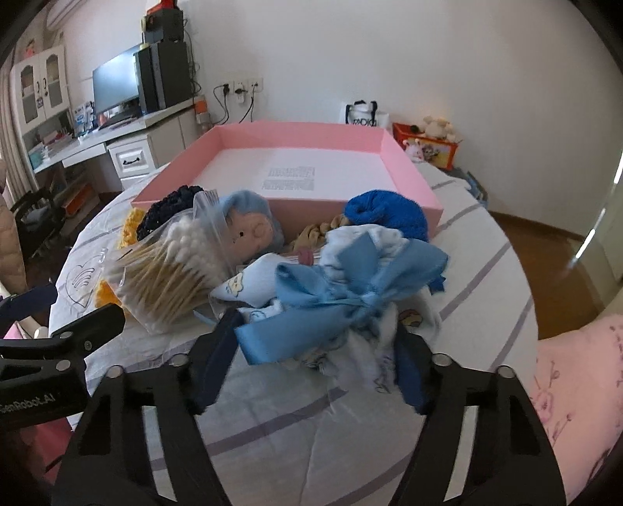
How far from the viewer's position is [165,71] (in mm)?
844

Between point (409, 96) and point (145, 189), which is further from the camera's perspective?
point (409, 96)

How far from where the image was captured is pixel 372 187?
1.007ft

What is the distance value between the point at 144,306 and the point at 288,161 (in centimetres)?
30.2

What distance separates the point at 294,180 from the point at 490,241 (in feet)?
0.89

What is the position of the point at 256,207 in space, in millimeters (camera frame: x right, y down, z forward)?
(-38, -33, 167)

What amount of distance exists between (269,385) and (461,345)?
143 millimetres

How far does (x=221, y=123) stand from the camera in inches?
53.29

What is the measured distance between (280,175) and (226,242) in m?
0.19

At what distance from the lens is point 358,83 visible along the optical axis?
3.665 ft

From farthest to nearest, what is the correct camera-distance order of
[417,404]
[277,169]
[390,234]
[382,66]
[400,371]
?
[382,66] > [277,169] > [390,234] > [400,371] > [417,404]

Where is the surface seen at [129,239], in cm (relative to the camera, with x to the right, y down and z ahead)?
(-14.9, -1.1, 15.9)

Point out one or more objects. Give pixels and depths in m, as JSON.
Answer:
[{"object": "printed label", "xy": [290, 177], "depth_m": 0.321}, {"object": "swab bag", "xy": [171, 273], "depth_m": 0.132}, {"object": "doll", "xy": [249, 230], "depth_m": 0.170}, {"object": "box", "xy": [413, 171], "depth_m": 0.253}]

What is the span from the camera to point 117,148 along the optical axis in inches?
34.55

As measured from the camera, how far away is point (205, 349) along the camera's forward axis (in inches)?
3.10

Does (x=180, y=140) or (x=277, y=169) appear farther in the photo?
(x=180, y=140)

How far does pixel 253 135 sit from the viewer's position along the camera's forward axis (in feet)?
1.28

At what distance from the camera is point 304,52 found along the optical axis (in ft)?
3.32
